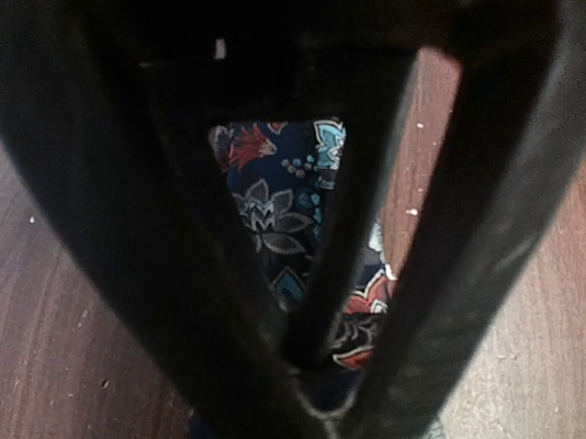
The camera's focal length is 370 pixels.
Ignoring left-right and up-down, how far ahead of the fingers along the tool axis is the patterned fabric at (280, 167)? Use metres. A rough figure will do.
About 0.06 m, forward only.

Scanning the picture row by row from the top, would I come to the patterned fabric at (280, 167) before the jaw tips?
Yes.

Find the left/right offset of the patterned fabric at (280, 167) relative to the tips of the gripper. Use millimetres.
My estimate is 10 mm left.

